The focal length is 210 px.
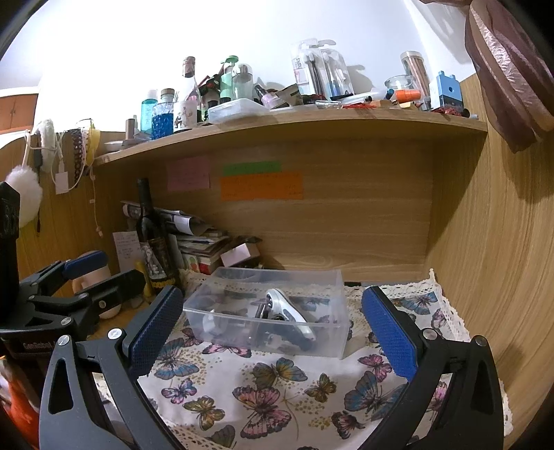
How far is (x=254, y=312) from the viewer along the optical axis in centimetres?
40.3

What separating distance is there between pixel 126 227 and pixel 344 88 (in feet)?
2.060

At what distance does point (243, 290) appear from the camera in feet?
1.505

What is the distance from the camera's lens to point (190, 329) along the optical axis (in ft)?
1.129

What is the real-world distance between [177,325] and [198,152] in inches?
15.12

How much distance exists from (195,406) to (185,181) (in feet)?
1.706

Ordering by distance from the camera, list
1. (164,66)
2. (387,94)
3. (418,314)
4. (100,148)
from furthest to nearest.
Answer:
(164,66)
(100,148)
(418,314)
(387,94)

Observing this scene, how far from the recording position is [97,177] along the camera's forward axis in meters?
0.377

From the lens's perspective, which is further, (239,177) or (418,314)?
(239,177)

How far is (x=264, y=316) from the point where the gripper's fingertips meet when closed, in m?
0.269

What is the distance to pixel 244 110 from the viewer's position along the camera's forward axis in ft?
0.760

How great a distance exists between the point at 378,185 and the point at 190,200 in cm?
47.7

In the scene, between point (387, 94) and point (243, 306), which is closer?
point (387, 94)

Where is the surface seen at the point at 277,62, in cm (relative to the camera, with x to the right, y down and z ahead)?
(1.4, -41.1, 40.8)

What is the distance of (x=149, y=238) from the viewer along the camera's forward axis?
0.391 m

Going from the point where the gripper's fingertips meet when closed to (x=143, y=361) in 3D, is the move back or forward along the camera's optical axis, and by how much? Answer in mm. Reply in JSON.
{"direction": "back", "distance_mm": 67}

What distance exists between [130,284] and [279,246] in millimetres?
428

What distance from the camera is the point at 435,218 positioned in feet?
1.235

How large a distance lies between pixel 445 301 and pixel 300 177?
405 mm

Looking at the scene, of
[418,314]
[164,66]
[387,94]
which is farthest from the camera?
[164,66]

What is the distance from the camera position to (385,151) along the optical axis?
0.395m

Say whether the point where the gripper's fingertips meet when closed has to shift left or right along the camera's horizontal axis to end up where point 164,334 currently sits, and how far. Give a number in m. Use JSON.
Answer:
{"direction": "left", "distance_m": 0.052}

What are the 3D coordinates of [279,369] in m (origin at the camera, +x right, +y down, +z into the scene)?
(0.011, 0.201, 0.260)

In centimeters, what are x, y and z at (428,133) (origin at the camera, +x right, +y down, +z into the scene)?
(26.0, -16.0, 25.7)

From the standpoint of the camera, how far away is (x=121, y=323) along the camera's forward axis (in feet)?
1.165

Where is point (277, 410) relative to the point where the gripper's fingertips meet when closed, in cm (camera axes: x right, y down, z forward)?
(0.5, 18.7, 6.6)

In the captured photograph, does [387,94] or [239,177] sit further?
[239,177]
